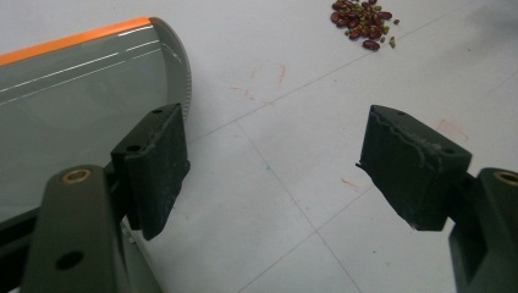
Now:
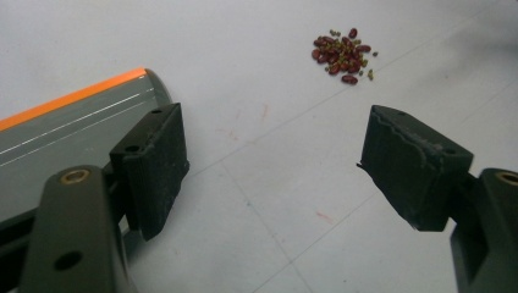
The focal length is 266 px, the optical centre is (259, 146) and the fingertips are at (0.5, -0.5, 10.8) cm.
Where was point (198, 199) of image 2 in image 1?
[211, 161]
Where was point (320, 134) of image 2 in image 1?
[342, 99]
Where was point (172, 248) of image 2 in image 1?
[183, 212]
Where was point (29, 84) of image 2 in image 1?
[12, 25]
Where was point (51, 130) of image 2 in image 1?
[44, 75]
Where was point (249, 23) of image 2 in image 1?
out of view
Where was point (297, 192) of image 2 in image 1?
[320, 157]
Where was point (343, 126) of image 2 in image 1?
[366, 92]
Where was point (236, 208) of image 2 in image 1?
[254, 171]
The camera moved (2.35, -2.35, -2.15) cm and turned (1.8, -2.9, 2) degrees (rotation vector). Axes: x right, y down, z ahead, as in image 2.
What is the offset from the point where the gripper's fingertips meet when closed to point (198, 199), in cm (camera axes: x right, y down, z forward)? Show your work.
In image 1: (211, 161)
Lens distortion: small
With the camera's turn undone = (211, 161) rotated by (-1.8, 2.9, -2) degrees = (225, 171)
Disparity in y = 171 - 199 = -28 px
Pixels from centre = 171 - 146 = 25 px
Depth = (focal length * move down - pixels from centre * move ahead) / disparity = (266 * (-2.35) - 25 * (-2.15)) / (-28) = (-625.1 - (-53.75)) / (-28) = -571.35 / (-28) = 20.4 cm
Right of the camera = (x - centre x) * depth / focal length = (198 - 259) * 20.4 / 266 = -4.7 cm
Down from the camera = (y - centre y) * depth / focal length = (199 - 146) * 20.4 / 266 = 4.1 cm
Offset = (right, down, depth) - fingertips = (-4.7, 4.1, 20.4) - (0.5, -0.5, 10.8) = (-5.2, 4.6, 9.6) cm
Between the fingers? no
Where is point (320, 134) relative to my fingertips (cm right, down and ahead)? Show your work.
In image 1: (342, 99)
Lens distortion: small
With the camera's turn undone = (342, 99) rotated by (-1.8, 2.9, -2) degrees = (355, 104)
Disparity in x = 355 - 320 = 35 px
Pixels from centre = 355 - 259 = 96 px
Depth = (focal length * move right - pixels from centre * move ahead) / disparity = (266 * 2.35 - 96 * (-2.15)) / 35 = (625.1 - (-206.4)) / 35 = 831.5 / 35 = 23.8 cm
Right of the camera = (x - centre x) * depth / focal length = (320 - 259) * 23.8 / 266 = 5.5 cm
Down from the camera = (y - centre y) * depth / focal length = (134 - 146) * 23.8 / 266 = -1.1 cm
Offset = (right, down, depth) - fingertips = (5.5, -1.1, 23.8) - (0.5, -0.5, 10.8) = (5.0, -0.6, 13.0) cm
Between the fingers? no
